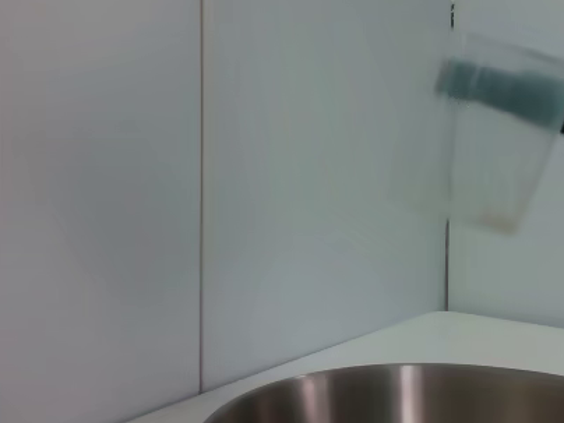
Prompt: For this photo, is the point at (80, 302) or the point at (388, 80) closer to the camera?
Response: the point at (80, 302)

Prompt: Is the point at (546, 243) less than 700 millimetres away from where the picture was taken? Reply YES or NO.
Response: NO

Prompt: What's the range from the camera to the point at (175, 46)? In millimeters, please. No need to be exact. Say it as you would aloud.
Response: six hundred twenty-nine millimetres

